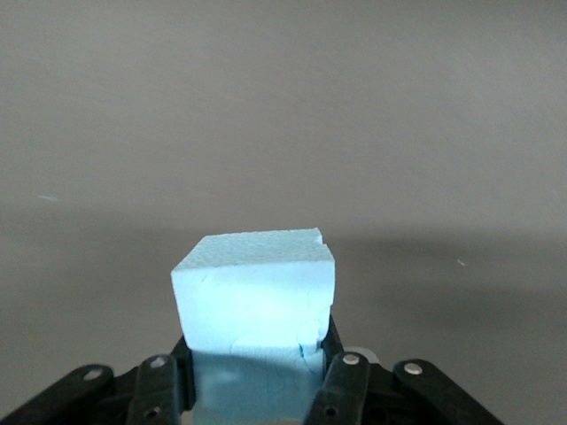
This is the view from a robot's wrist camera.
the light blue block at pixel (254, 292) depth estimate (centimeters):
12.1
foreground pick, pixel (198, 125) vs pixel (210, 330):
pixel (210, 330)
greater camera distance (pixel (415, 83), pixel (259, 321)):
pixel (415, 83)
